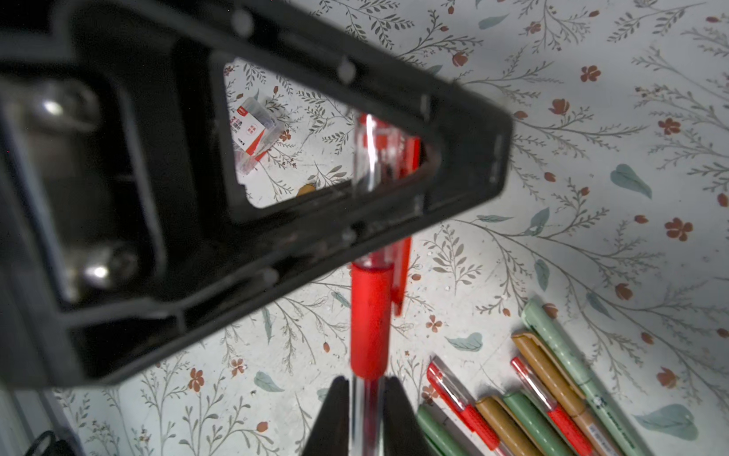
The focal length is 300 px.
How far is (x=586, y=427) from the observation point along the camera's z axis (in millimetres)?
196

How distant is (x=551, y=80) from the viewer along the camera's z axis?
0.893 feet

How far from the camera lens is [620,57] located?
0.260 metres

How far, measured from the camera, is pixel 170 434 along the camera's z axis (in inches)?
11.26

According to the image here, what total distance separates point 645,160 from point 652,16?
134 millimetres

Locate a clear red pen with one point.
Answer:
[371, 323]

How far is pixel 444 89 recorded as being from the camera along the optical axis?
49 mm

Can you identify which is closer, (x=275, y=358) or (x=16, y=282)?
(x=16, y=282)

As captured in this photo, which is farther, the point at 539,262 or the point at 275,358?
the point at 275,358

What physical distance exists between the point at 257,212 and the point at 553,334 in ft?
0.739

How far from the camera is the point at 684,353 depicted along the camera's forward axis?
20.0 cm

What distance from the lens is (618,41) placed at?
26.4cm

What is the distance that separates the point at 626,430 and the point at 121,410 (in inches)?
17.01

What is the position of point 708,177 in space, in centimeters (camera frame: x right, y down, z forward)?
(26.1, -3.6, 22.1)

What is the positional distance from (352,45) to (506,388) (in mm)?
250

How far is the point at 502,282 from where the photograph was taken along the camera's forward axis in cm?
24.1

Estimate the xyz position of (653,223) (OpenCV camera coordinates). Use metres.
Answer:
(0.221, -0.004, 0.224)

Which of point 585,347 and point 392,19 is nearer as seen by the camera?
point 585,347
